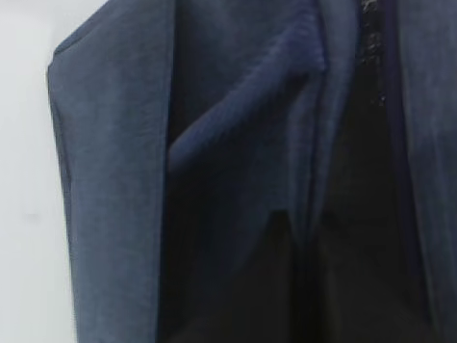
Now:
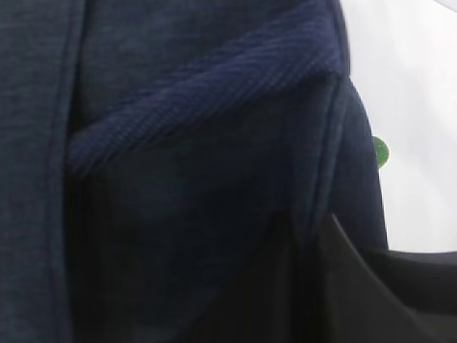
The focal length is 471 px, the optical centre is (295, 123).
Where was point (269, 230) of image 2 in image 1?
on the gripper
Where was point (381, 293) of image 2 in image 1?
on the gripper
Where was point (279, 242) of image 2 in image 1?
on the gripper
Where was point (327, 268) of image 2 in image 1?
on the gripper
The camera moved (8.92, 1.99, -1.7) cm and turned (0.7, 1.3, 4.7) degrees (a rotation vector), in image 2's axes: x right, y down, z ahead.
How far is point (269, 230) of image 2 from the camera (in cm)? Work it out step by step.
In image 1: it moves with the camera, so can't triangulate
Depth ~ 10.5 cm
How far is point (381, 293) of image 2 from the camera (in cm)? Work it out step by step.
In image 1: it moves with the camera, so can't triangulate
Depth ~ 8.1 cm
